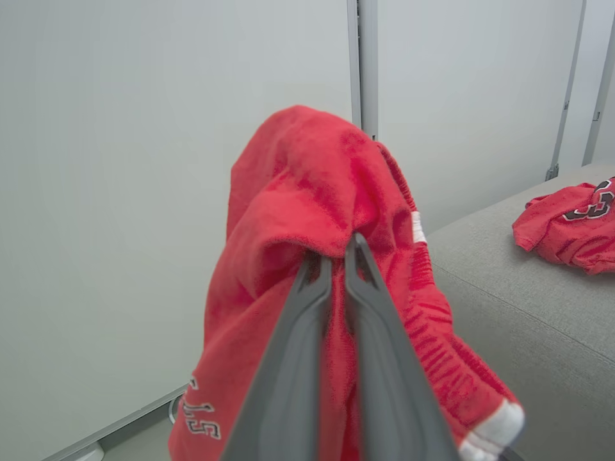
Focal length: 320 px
closer to viewer the spot at x=400, y=42 vs the spot at x=527, y=114 = the spot at x=400, y=42
farther of the spot at x=228, y=26 and the spot at x=251, y=230 = the spot at x=228, y=26
the spot at x=43, y=260 depth value = 20 inches
